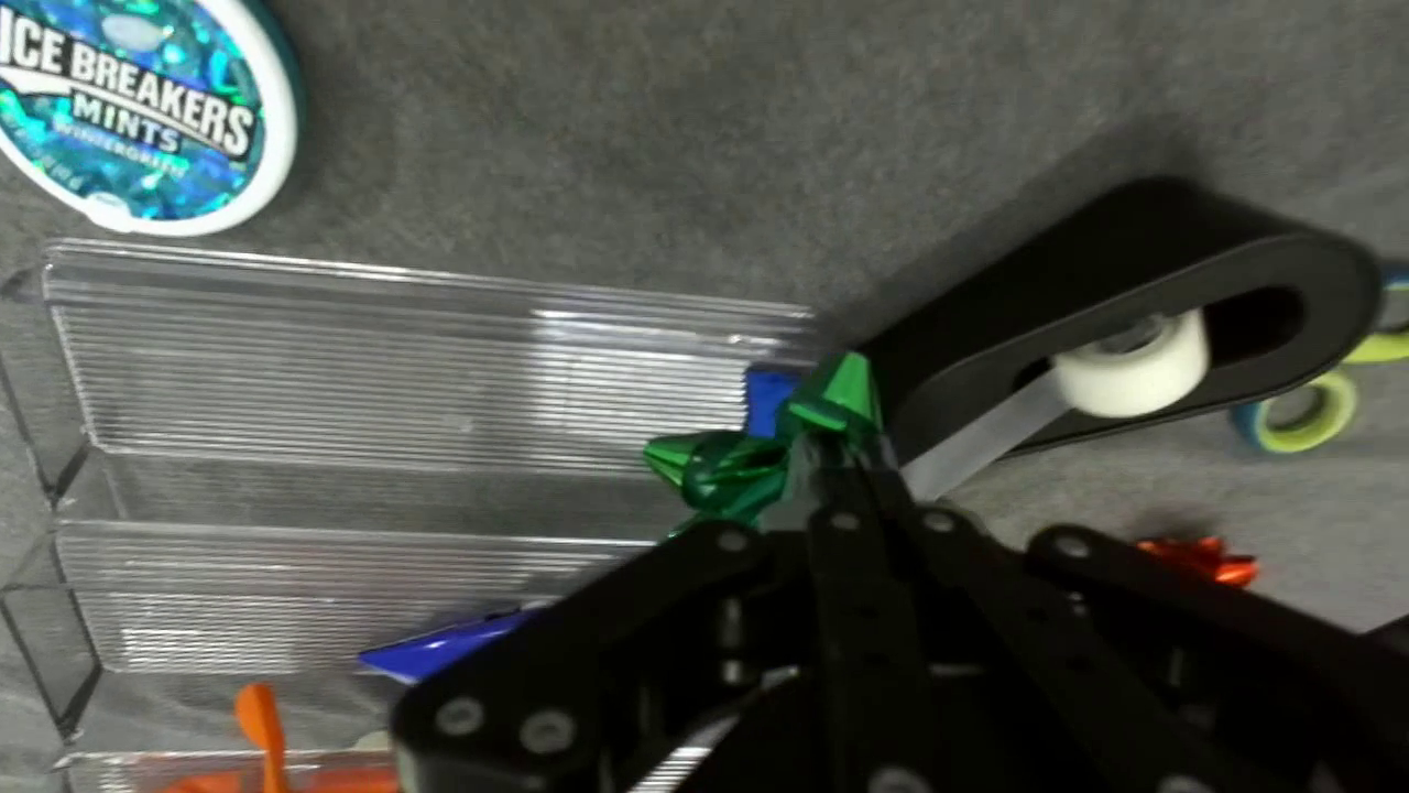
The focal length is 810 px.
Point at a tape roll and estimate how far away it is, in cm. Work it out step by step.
Location: (1123, 378)
Endpoints: (1123, 334), (1153, 411)
Apparent size = √((1153 − 1123)² + (411 − 334)²) = 83 px
Real size ≈ 2.6 cm
Distance = focal length × real size ÷ apparent size = 810 × 2.6 ÷ 83 = 25.4 cm
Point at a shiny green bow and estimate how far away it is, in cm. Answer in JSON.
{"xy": [727, 466], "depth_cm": 18.3}
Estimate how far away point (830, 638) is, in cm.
9.2
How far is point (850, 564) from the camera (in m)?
0.11
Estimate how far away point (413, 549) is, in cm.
32.1
